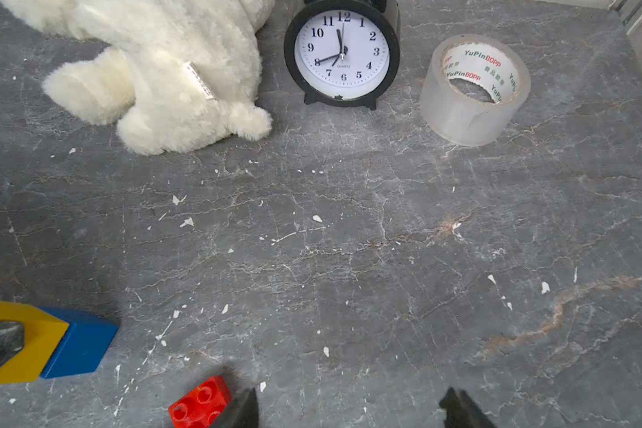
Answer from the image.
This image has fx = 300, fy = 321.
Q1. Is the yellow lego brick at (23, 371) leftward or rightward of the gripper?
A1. left

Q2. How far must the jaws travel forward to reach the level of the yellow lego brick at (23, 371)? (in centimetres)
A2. ~5.0 cm

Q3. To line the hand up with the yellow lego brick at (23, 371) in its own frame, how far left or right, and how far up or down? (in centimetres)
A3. left 18.2 cm, then down 4.9 cm

